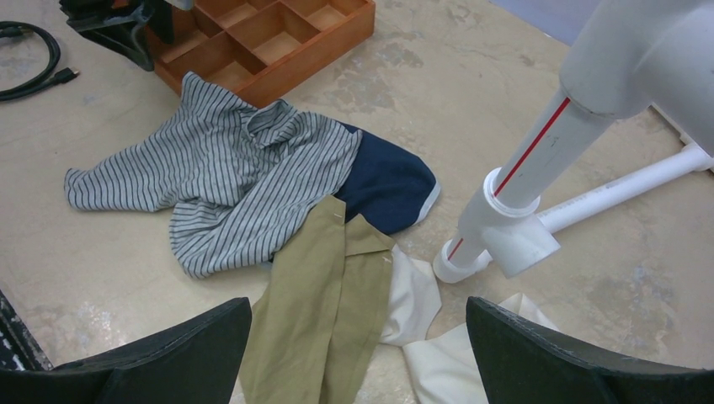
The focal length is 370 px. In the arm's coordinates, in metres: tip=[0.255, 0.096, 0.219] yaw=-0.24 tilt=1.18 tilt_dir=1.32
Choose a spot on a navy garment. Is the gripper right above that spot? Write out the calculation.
Navy garment: pixel (390, 188)
Spot straight below the gripper: (352, 343)
Error right in the image ~ 0.041 m
Error up in the image ~ 0.154 m
Image right, in the arm's axes = (cos(yaw), sin(yaw)) = (cos(-0.24), sin(-0.24)) = (0.971, -0.238)
Image up, in the arm's axes = (-sin(yaw), cos(yaw)) = (0.238, 0.971)
Move = error right * image right + error up * image up = 0.041 * (0.971, -0.238) + 0.154 * (0.238, 0.971) = (0.076, 0.140) m
New position = tip + move = (0.255, 0.096) + (0.076, 0.140) = (0.331, 0.236) m
Distance to move = sqrt(0.076**2 + 0.140**2) = 0.159 m
Lined up (within 0.02 m)? 0.159 >= 0.02, so no
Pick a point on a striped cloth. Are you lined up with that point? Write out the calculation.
Striped cloth: pixel (239, 163)
Spot straight below the gripper: (352, 343)
Error right in the image ~ -0.118 m
Error up in the image ~ 0.176 m
Image right, in the arm's axes = (cos(yaw), sin(yaw)) = (cos(-0.24), sin(-0.24)) = (0.971, -0.238)
Image up, in the arm's axes = (-sin(yaw), cos(yaw)) = (0.238, 0.971)
Move = error right * image right + error up * image up = -0.118 * (0.971, -0.238) + 0.176 * (0.238, 0.971) = (-0.073, 0.199) m
New position = tip + move = (0.255, 0.096) + (-0.073, 0.199) = (0.182, 0.295) m
Distance to move = sqrt((-0.073)**2 + 0.199**2) = 0.212 m
Lined up (within 0.02 m)? 0.212 >= 0.02, so no
